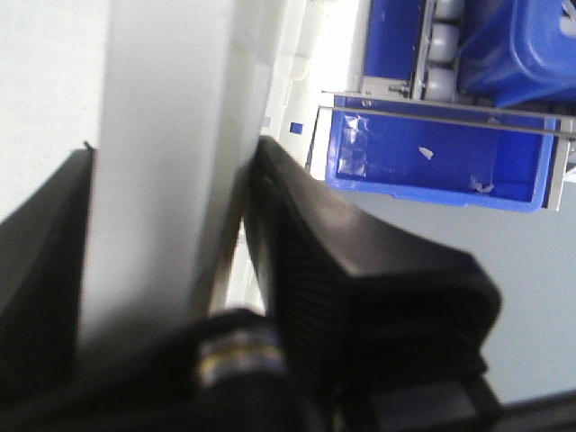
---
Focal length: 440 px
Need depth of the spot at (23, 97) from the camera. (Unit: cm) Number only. 30.9
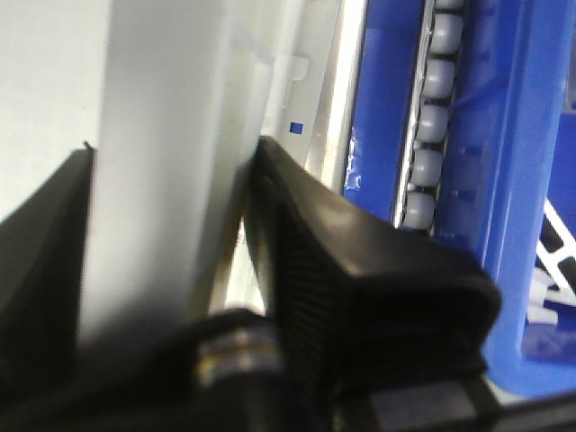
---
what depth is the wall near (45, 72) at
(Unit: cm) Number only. 27.4
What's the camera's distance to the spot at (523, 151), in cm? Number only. 19.6
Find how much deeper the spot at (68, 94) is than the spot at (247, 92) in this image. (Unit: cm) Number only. 18.5
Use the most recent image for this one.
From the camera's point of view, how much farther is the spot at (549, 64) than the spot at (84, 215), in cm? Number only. 10.4
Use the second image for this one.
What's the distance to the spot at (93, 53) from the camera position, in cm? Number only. 27.4
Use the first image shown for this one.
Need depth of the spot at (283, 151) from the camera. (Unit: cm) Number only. 11.6
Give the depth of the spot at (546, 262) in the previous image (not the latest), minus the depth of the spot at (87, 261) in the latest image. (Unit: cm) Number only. 86.7
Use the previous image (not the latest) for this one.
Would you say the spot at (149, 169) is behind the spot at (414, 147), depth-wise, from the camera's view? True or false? False
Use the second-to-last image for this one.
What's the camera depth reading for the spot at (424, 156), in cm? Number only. 86.9
